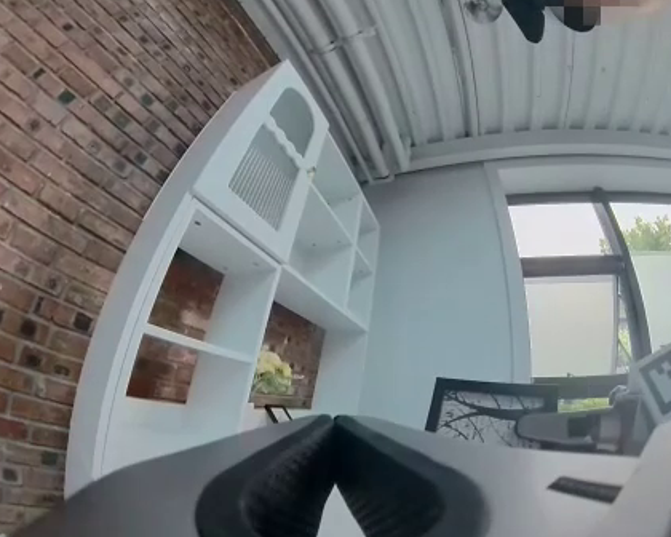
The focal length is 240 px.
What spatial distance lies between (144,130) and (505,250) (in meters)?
1.800

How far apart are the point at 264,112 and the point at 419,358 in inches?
50.84

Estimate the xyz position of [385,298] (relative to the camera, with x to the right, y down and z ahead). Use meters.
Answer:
(0.317, 0.183, 1.487)

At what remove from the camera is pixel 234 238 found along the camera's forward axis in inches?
19.67

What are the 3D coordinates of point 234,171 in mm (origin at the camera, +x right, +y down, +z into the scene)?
(-215, -211, 482)

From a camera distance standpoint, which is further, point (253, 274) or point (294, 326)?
point (294, 326)

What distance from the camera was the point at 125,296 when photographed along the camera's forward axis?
33.5 centimetres

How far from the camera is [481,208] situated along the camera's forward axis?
1528 mm

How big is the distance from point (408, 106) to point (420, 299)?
1431 millimetres

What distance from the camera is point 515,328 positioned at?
1.100 metres

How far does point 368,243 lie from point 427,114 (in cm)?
124.5

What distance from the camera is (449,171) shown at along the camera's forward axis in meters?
1.799

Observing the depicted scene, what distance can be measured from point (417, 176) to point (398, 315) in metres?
1.202

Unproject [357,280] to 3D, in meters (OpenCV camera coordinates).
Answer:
(0.116, 0.063, 1.285)

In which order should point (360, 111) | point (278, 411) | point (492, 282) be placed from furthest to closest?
point (360, 111)
point (492, 282)
point (278, 411)

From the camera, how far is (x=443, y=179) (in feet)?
5.849

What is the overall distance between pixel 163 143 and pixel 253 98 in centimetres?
32.2

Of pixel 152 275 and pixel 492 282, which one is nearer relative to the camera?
pixel 152 275

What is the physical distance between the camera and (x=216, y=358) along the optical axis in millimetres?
549

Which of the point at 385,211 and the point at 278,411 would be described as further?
the point at 385,211

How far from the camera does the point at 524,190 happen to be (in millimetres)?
1715

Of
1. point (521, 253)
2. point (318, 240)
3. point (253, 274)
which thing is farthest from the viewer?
point (521, 253)

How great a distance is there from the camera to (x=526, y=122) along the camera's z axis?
149.6 cm
